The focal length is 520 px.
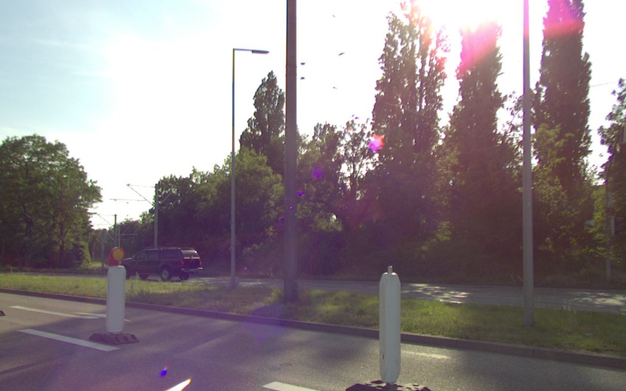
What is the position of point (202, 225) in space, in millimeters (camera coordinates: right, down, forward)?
(-11111, 2930, 50848)

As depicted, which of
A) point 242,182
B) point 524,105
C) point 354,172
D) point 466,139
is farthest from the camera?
point 242,182

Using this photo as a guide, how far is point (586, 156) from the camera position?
4588cm

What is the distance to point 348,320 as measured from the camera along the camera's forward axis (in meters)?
9.09

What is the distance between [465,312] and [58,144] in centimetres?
5283

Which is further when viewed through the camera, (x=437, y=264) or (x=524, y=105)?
(x=437, y=264)

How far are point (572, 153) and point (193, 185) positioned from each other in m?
34.5

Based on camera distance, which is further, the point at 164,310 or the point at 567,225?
the point at 567,225

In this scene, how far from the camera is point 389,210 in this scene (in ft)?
138

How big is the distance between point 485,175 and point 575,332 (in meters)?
21.8

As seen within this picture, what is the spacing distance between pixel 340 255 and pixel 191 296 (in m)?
18.1

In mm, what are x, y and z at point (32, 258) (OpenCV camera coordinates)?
(-25775, 5552, 44984)

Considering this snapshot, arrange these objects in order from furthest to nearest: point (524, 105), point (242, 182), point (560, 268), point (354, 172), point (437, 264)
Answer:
point (242, 182) > point (354, 172) > point (437, 264) > point (560, 268) > point (524, 105)

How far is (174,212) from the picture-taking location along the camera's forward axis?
183ft

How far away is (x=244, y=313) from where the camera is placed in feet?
33.7

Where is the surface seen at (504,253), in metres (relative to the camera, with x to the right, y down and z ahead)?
(9.82, 2.96, 27.86)

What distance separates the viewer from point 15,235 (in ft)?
184

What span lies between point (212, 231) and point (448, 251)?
35.6 m

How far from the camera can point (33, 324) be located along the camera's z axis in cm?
967

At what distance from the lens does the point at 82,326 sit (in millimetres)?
9325

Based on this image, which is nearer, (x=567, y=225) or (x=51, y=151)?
(x=567, y=225)

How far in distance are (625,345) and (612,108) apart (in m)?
20.1

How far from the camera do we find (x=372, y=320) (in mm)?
9041
